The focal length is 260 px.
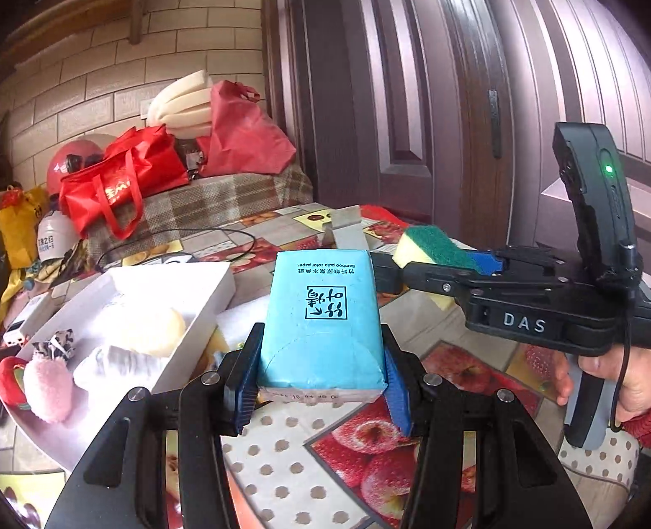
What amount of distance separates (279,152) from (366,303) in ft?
2.286

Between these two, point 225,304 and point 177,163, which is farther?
point 177,163

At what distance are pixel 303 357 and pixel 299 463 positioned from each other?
0.326ft

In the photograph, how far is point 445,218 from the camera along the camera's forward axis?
0.662 metres

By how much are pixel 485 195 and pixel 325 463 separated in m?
0.525

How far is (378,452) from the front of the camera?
131mm

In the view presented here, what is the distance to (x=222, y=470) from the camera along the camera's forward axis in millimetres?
45

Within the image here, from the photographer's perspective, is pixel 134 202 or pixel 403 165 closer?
pixel 134 202

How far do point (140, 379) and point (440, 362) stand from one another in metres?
0.244

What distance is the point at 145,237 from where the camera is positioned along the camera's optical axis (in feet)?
1.938

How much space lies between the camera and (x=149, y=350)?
0.636 feet

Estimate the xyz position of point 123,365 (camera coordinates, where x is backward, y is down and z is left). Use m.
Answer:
(-0.136, 0.074, 0.148)

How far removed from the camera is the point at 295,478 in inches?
4.62

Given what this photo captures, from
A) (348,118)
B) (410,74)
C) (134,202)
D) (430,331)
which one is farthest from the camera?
(348,118)

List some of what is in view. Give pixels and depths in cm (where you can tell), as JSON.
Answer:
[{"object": "white tray", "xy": [206, 288]}, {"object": "blue tissue pack", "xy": [321, 317], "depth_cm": 10.3}, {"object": "pale yellow sponge", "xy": [152, 330], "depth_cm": 20.8}, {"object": "pink plush", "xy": [47, 388]}]

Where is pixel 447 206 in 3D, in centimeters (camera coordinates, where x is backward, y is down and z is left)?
(-64.4, -16.1, -33.6)

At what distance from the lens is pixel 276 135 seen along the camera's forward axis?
2.278 feet

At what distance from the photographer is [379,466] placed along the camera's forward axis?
0.401 feet
